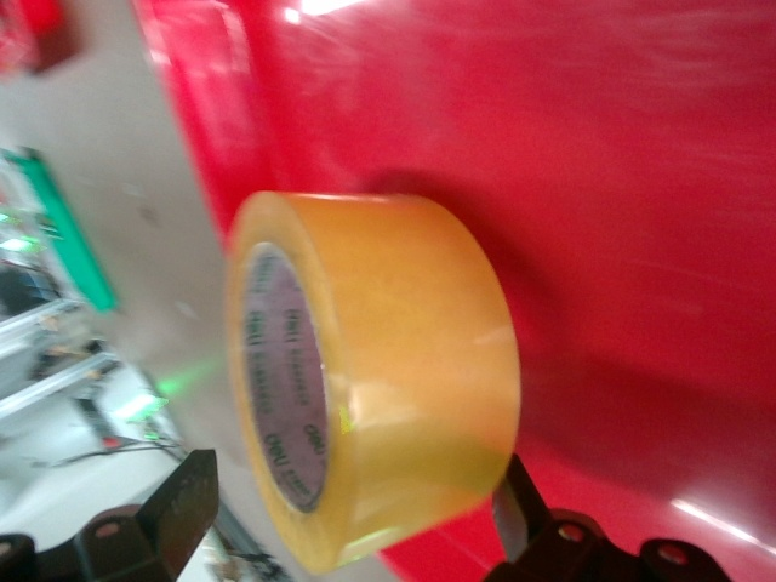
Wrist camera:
Input: Looking through the gripper camera, what's the vertical distance between the gripper's aim line and the tape? Use a full sentence.
Output: The end-effector-frame vertical offset from the gripper line to the tape comes out to 5 centimeters up.
